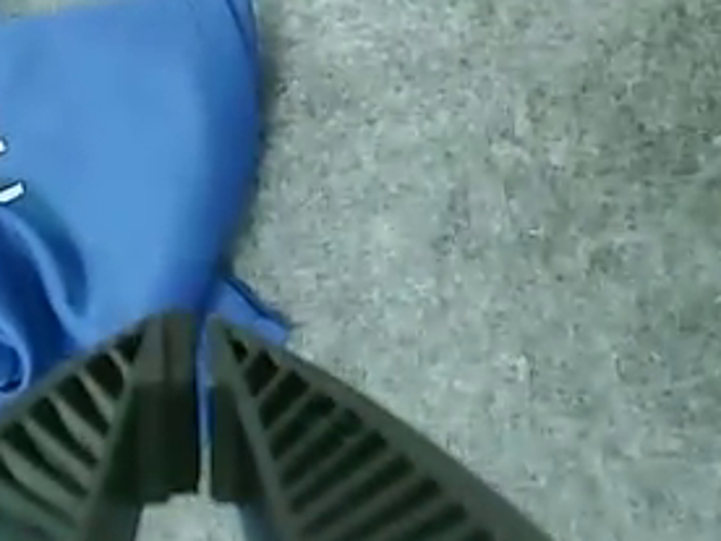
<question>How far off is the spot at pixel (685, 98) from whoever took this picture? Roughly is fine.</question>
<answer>approx. 33 cm</answer>
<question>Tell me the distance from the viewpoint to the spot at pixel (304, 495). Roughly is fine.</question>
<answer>approx. 10 cm</answer>
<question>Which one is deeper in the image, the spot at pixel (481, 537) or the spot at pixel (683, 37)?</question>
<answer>the spot at pixel (683, 37)</answer>
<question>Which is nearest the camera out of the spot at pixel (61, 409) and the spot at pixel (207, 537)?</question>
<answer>the spot at pixel (61, 409)</answer>
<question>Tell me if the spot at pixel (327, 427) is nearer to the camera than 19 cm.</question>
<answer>yes</answer>
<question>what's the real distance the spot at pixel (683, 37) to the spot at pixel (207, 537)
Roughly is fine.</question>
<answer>approx. 19 cm</answer>
